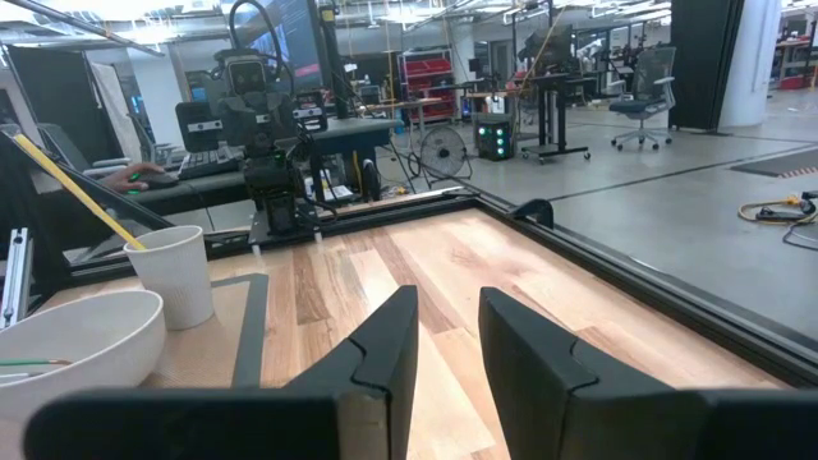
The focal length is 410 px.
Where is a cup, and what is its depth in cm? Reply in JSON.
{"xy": [171, 260], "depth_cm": 46.0}
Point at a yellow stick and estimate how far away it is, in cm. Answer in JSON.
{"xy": [115, 224], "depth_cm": 43.7}
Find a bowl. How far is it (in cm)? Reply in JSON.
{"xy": [100, 331], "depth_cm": 43.5}
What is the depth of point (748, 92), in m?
4.868
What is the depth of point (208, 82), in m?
0.542
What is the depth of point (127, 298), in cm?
43.9
